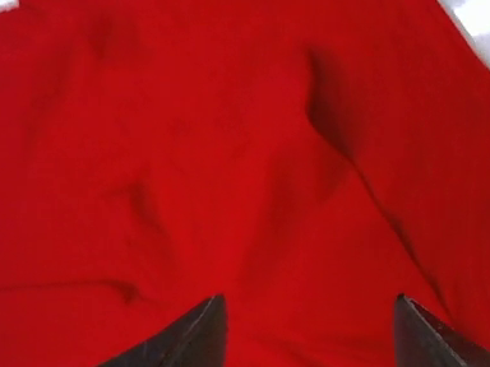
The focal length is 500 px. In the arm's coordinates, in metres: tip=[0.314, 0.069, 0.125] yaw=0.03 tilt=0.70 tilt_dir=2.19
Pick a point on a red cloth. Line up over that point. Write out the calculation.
Red cloth: at (253, 117)
Where the gripper would land: (408, 220)
Error right in the picture ≈ -0.084 m
Error up in the picture ≈ 0.047 m
Picture right, in the arm's axes = (cos(yaw), sin(yaw)) = (cos(0.03), sin(0.03)) = (1.000, 0.030)
Picture up, in the arm's axes = (-sin(yaw), cos(yaw)) = (-0.030, 1.000)
Move = error right * picture right + error up * picture up = -0.084 * (1.000, 0.030) + 0.047 * (-0.030, 1.000) = (-0.085, 0.044) m
Goal = tip + move = (0.314, 0.069) + (-0.085, 0.044) = (0.229, 0.113) m
Distance to move = sqrt((-0.085)^2 + 0.044^2) = 0.096 m
Lined up to begin with (within 0.02 m)? 0.096 >= 0.02, so no
